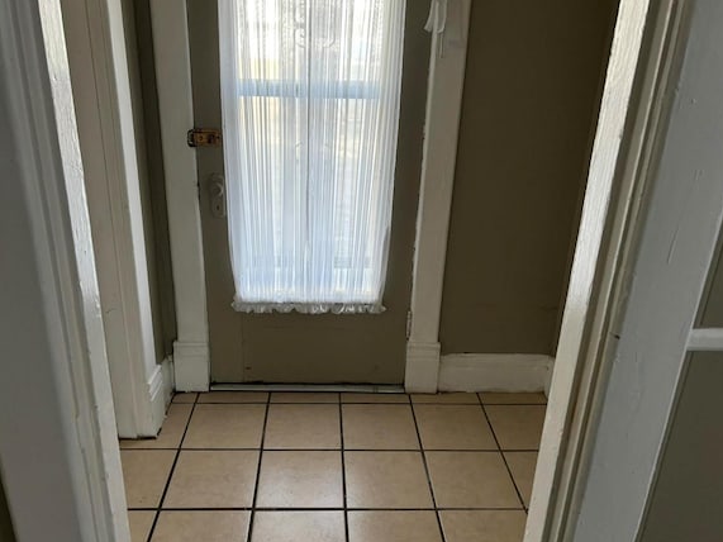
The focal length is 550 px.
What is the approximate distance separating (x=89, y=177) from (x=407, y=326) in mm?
1269

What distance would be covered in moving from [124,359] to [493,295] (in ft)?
4.55

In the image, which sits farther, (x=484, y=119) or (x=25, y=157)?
(x=484, y=119)

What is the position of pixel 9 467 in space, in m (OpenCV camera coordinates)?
(-0.51, 0.29, 0.80)

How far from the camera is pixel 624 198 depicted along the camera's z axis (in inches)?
28.4

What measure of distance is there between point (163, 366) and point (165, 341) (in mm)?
98

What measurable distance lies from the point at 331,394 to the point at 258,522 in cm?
71

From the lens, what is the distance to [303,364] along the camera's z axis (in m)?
2.28

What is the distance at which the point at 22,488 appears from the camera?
0.81 m

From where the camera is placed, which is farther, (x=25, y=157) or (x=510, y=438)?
(x=510, y=438)

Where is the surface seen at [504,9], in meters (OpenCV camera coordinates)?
(0.48, -0.88, 1.82)

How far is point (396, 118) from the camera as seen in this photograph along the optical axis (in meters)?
1.90

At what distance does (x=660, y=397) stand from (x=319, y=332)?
1546 millimetres

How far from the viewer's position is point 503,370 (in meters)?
2.31

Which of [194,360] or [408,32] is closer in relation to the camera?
[408,32]

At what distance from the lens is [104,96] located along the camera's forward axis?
157cm

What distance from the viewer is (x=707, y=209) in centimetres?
70

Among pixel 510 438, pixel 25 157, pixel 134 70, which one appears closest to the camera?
pixel 25 157

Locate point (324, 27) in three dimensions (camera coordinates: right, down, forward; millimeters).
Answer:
(-120, -792, 1757)

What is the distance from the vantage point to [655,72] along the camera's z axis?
66cm

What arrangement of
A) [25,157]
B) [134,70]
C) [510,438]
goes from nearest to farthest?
[25,157] → [134,70] → [510,438]

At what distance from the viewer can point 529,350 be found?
2.30m

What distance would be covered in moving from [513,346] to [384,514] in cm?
93
